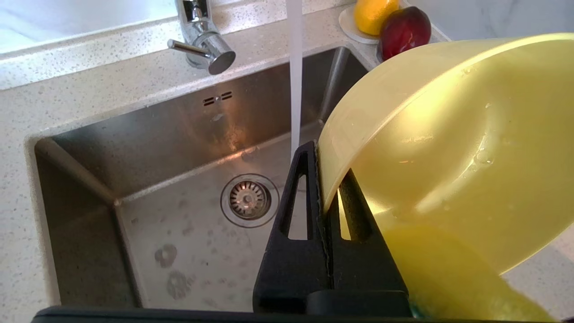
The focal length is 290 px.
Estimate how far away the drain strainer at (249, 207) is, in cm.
63.9
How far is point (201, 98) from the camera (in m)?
0.474
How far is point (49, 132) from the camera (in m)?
0.386
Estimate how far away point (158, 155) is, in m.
0.531
